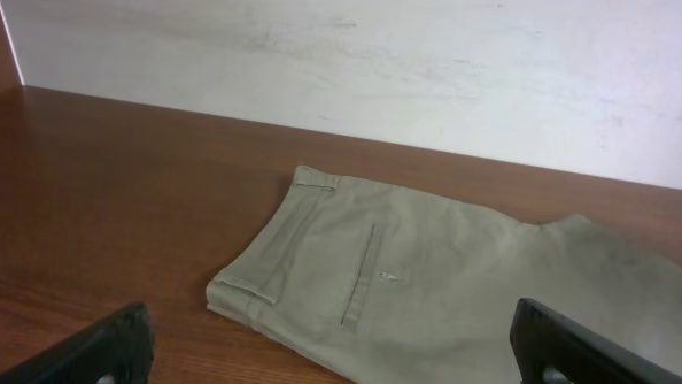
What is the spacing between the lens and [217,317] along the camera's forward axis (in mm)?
287

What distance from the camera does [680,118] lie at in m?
0.577

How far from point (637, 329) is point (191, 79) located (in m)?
0.657

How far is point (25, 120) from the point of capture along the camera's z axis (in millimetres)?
518

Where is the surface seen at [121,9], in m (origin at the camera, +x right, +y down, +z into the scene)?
(-0.335, -0.278, 0.556)

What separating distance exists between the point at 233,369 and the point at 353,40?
0.470 m

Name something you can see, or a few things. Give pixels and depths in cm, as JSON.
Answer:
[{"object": "pale wall", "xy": [369, 61], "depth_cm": 56.9}]

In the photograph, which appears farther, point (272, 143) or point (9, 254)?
point (272, 143)

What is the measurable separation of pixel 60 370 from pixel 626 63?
0.703m

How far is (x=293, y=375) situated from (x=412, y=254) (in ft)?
0.596

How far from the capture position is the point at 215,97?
24.24 inches

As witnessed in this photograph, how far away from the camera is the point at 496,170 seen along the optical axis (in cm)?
59.9

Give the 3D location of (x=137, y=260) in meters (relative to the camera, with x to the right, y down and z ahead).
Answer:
(-0.180, 0.060, 0.325)

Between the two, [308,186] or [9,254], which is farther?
[308,186]

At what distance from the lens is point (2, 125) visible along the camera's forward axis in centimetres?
49.5

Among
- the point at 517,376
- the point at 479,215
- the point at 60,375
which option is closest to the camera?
the point at 60,375

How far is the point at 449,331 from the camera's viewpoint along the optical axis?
309 mm

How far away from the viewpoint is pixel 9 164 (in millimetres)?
420
